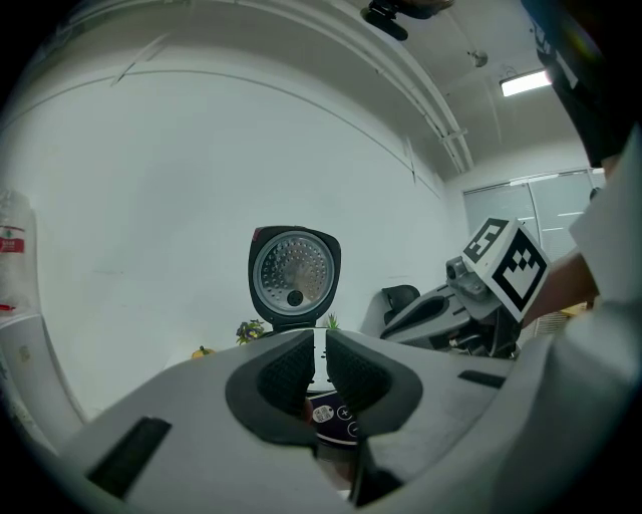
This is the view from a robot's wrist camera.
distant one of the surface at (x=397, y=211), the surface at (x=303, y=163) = The surface at (x=397, y=211).
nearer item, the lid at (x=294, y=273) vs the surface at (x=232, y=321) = The lid at (x=294, y=273).
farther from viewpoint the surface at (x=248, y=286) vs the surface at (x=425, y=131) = The surface at (x=425, y=131).
